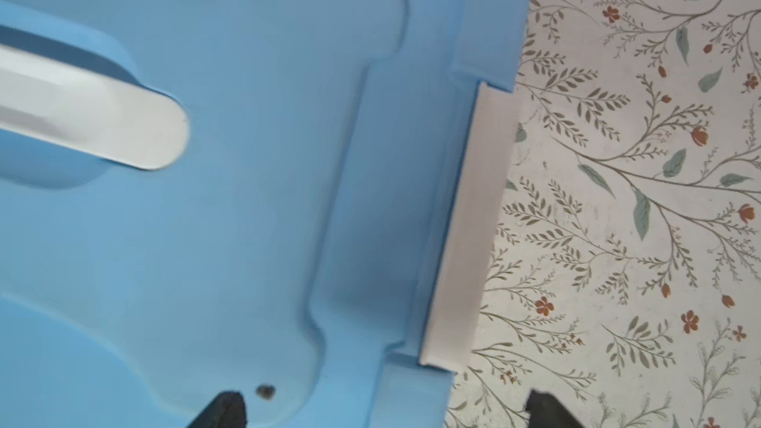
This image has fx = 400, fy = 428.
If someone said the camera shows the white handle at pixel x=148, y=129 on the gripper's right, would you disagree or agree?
disagree
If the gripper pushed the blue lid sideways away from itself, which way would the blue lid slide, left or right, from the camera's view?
left
